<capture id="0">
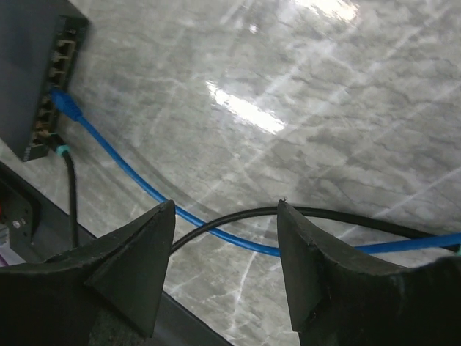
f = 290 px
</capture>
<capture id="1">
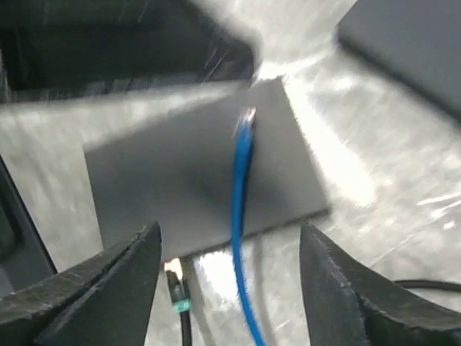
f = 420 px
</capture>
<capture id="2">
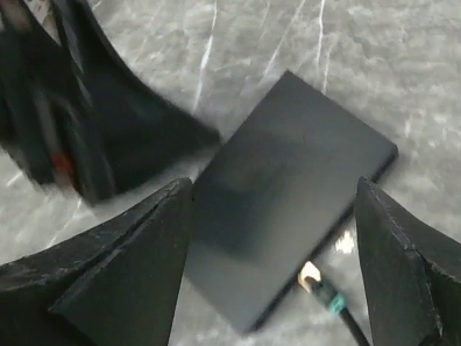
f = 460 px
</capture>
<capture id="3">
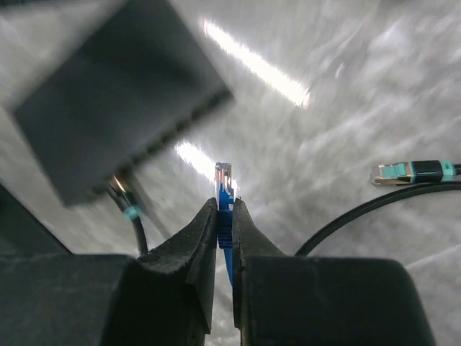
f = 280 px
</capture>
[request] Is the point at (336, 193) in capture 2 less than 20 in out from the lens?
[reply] Yes.
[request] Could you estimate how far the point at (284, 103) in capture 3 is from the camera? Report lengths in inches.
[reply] 8.0 in.
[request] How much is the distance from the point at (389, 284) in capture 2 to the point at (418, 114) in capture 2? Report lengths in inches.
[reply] 9.7 in.
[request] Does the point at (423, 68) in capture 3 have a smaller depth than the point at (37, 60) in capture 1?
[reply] No.
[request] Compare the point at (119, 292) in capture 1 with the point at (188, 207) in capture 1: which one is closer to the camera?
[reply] The point at (119, 292) in capture 1.
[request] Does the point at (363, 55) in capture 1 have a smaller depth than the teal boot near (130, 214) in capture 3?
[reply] No.
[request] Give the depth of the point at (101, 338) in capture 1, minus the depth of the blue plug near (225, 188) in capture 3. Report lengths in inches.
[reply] -1.9 in.
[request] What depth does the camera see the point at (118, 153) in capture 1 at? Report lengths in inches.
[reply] 12.1 in.
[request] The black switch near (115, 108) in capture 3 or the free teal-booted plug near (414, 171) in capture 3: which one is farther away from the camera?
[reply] The black switch.
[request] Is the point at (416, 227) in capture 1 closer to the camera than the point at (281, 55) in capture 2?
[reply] Yes.
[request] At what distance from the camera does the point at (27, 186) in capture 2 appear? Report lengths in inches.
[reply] 17.0 in.
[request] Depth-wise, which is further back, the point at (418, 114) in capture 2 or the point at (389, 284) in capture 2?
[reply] The point at (418, 114) in capture 2.
